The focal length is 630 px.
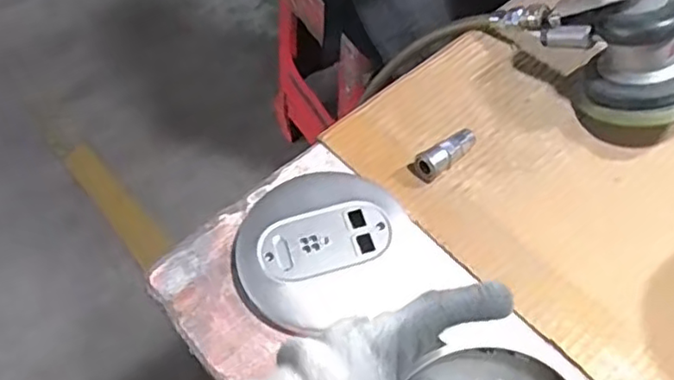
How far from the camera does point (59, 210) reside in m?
1.31

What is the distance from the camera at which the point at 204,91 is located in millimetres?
1478

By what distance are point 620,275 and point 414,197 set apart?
165 mm

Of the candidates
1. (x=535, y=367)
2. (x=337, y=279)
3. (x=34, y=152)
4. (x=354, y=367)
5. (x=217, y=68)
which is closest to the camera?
(x=354, y=367)

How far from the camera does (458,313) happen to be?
357 mm

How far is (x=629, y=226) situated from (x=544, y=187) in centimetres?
6.9

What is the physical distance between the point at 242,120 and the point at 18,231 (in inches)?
20.12

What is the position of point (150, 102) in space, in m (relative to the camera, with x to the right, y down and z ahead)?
(-0.399, -0.188, 1.350)

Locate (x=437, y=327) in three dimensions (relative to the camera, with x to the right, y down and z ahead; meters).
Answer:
(0.056, 0.077, 0.354)

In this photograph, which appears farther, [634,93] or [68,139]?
[68,139]

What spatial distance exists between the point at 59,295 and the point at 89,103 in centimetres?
39.5

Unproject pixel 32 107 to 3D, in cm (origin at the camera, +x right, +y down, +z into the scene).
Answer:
(-61.4, -16.6, 127.1)

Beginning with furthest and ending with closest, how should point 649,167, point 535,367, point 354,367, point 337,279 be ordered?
point 649,167 → point 337,279 → point 535,367 → point 354,367

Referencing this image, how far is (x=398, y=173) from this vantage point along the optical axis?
0.53m

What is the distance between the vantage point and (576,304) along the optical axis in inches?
18.13

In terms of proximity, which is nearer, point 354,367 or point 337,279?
point 354,367

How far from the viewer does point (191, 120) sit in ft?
4.52

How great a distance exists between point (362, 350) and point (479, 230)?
0.20m

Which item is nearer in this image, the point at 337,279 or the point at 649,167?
the point at 337,279

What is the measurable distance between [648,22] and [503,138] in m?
0.14

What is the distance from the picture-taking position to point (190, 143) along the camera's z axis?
4.495 ft

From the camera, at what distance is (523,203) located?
1.667 feet

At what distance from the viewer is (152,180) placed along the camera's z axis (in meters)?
1.35
